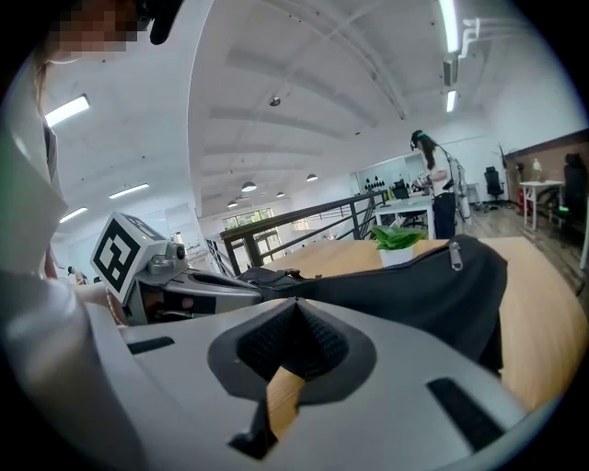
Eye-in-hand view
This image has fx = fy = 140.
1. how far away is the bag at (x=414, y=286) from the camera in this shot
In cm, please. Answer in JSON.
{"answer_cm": 10.4}
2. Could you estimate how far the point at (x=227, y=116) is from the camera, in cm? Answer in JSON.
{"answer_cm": 262.0}
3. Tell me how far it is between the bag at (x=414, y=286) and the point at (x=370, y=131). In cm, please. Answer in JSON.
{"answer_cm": 679.0}
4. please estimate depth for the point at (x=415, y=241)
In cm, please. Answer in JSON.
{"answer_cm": 30.1}
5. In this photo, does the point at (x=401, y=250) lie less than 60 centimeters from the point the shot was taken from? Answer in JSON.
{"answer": true}
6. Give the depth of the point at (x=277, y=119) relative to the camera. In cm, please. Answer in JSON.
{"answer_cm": 333.5}
